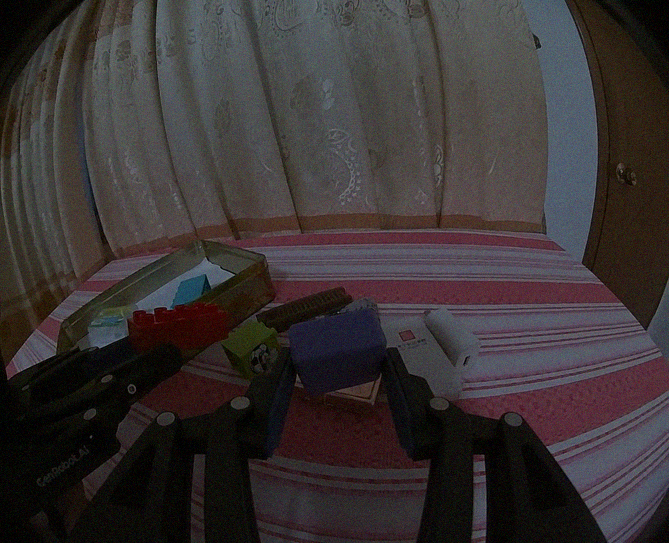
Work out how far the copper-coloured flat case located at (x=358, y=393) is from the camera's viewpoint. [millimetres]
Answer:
163 millimetres
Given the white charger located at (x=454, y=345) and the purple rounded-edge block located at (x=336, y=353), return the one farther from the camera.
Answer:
the white charger
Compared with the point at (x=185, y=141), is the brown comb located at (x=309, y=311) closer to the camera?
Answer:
yes
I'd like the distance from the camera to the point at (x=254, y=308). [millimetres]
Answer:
284 millimetres
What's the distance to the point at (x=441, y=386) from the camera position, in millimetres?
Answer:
151 millimetres
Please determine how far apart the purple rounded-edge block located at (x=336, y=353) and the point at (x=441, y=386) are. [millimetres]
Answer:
94 millimetres
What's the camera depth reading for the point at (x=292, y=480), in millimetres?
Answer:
125 millimetres
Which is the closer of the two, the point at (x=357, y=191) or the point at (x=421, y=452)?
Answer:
the point at (x=421, y=452)
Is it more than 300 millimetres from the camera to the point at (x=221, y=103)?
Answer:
yes
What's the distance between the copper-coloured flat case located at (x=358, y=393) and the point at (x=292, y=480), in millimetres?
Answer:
74 millimetres
